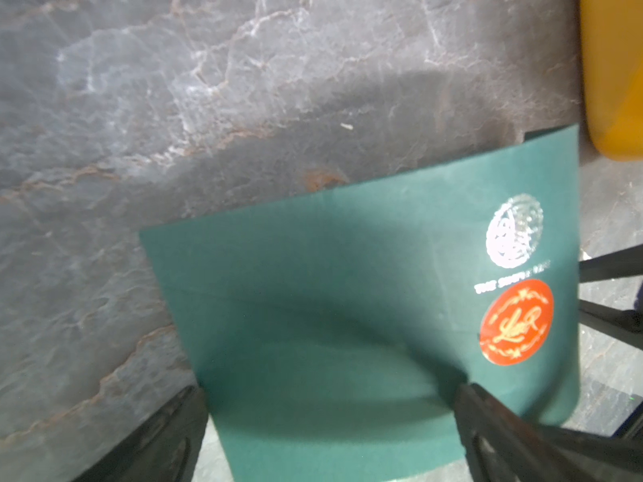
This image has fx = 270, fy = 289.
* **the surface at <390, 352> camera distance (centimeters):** 9.4
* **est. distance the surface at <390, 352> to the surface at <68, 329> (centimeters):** 10.0
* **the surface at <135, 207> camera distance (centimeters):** 8.5
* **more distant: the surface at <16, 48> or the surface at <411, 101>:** surface at <411, 101>
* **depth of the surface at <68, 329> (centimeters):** 8.1
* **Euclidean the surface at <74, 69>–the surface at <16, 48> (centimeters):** 1.1
